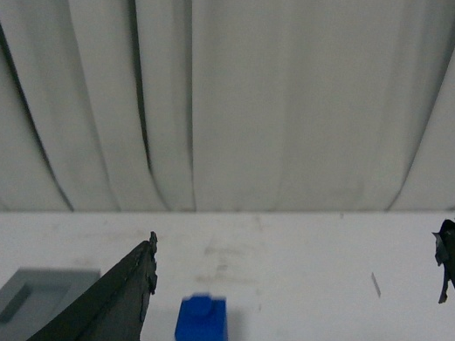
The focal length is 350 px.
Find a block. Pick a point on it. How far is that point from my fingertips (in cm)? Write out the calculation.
Where the fingertips would meet: at (282, 242), depth: about 10.0 cm
Block: at (201, 328), depth: about 31.8 cm
Ahead = object depth - fingertip depth = 31.8 - 10.0 = 21.8 cm
Right of the fingertips: about -5.8 cm
Down from the fingertips: about 12.8 cm
Distance = sqrt(ahead^2 + right^2 + down^2) = sqrt(21.8^2 + (-5.8)^2 + 12.8^2) = 25.9 cm
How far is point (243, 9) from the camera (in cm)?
41.6
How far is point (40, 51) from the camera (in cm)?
44.0
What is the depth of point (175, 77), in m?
0.455
